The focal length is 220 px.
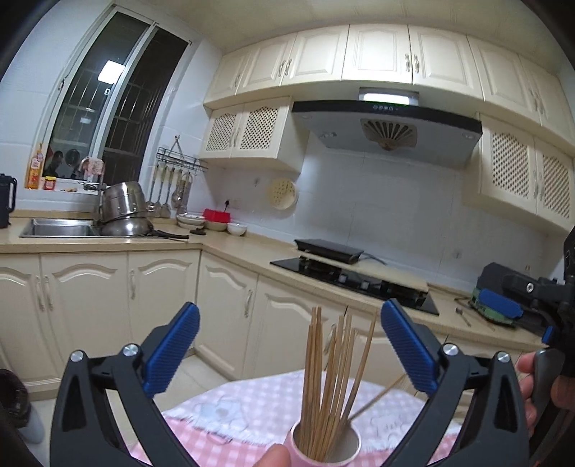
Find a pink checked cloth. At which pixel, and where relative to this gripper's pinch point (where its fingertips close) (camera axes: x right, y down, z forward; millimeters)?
(252,406), offset (-64, 249, 166)

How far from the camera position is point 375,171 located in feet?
4.108

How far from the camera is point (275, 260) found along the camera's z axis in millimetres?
1091

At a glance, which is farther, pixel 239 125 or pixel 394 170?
pixel 239 125

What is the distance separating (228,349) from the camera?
3.528 ft

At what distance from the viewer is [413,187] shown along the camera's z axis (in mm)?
1140

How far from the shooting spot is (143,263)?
33.24 inches

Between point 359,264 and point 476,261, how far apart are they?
77.1cm

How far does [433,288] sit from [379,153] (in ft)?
2.883

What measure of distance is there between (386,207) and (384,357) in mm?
863

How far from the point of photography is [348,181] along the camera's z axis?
1.339m

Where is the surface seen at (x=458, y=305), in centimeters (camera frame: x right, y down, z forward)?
(82.6, 31.7, 82.0)

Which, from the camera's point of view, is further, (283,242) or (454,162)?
(283,242)

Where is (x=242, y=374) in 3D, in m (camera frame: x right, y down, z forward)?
(-0.262, 0.738, 1.040)

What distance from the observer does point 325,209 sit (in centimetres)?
141.5

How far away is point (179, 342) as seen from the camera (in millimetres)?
84

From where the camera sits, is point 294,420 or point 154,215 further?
point 154,215

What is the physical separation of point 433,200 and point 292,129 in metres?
0.961

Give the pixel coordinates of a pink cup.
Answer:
(348, 443)
